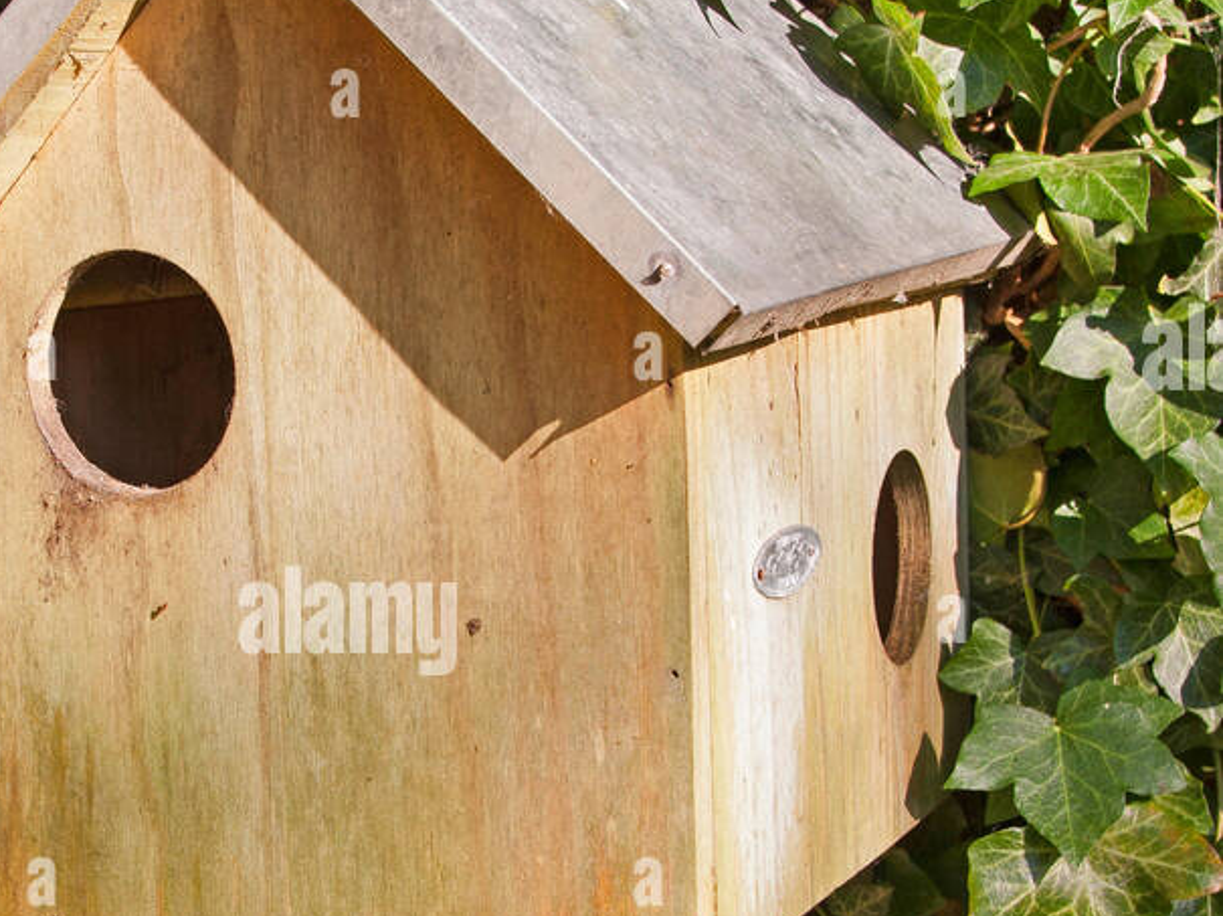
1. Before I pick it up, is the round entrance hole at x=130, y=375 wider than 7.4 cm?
No.
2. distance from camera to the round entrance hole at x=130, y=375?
57 cm.
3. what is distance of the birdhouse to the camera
43 cm.
